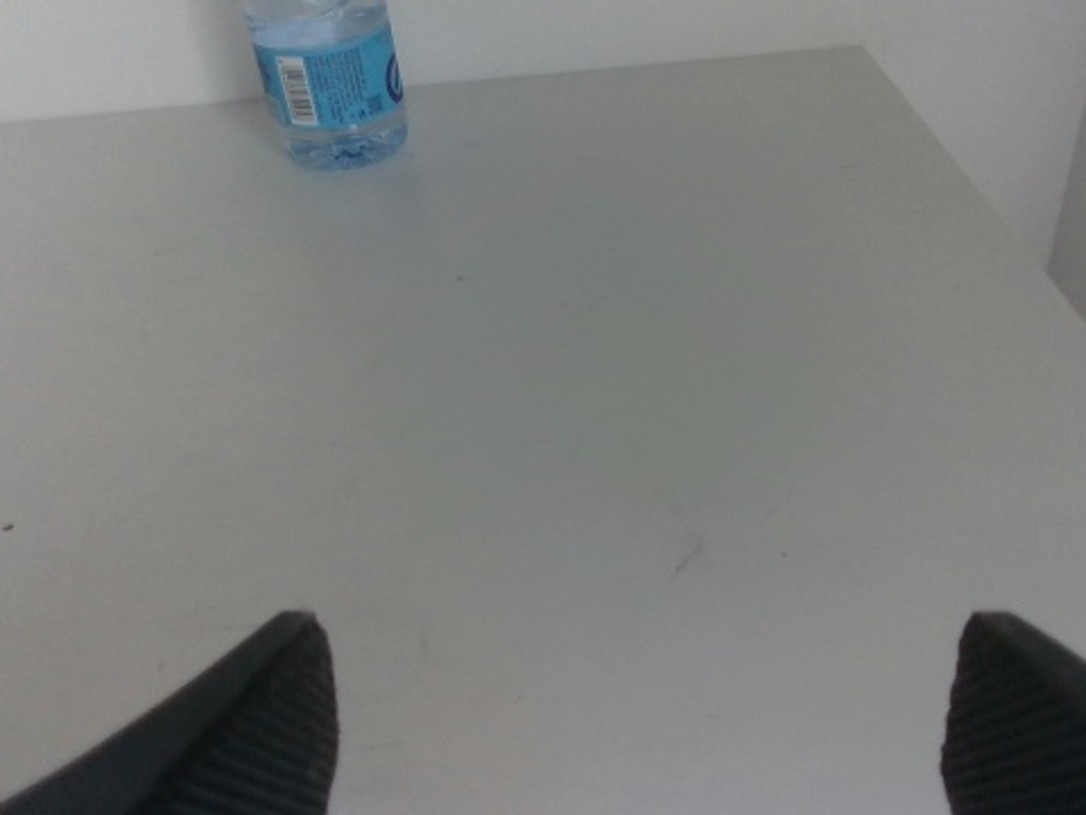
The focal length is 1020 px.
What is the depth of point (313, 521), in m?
0.320
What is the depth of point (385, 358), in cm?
38.7
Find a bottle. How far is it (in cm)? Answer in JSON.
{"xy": [322, 37], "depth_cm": 48.5}
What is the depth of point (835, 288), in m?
0.405
